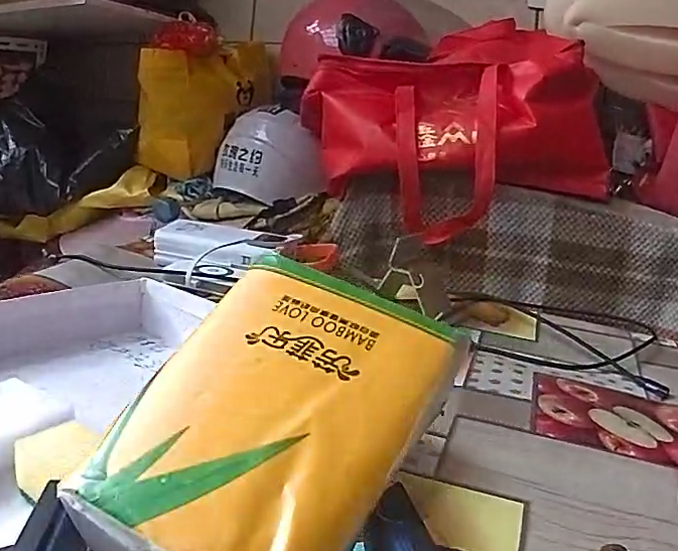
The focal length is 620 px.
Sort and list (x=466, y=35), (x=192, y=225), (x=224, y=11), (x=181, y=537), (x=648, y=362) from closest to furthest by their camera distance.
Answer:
(x=181, y=537), (x=648, y=362), (x=192, y=225), (x=466, y=35), (x=224, y=11)

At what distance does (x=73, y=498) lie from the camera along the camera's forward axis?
0.093m

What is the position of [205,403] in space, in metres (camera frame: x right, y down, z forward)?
(-0.024, 0.023, 0.107)

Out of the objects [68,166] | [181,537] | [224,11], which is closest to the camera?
[181,537]

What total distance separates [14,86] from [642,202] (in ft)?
3.779

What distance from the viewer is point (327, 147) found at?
2.748 feet

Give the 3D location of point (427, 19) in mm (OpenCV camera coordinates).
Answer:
(156, -413, 945)

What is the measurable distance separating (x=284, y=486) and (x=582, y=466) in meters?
0.315

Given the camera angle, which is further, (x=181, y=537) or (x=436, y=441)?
(x=436, y=441)

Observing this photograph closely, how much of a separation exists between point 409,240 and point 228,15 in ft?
2.271

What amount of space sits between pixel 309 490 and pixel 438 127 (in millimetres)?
714

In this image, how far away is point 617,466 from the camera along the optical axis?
35.6cm

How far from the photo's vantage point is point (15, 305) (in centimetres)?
38.3

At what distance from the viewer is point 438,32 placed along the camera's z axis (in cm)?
94.0

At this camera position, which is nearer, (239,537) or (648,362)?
(239,537)

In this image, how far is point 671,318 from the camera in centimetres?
69.4

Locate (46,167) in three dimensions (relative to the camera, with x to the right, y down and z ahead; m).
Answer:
(-0.496, -0.196, 0.981)

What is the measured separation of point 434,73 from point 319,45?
21.8cm

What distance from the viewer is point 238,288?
132 millimetres

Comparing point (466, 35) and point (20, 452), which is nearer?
point (20, 452)

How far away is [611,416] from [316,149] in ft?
2.150

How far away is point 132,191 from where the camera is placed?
98.2cm

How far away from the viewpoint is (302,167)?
961 mm
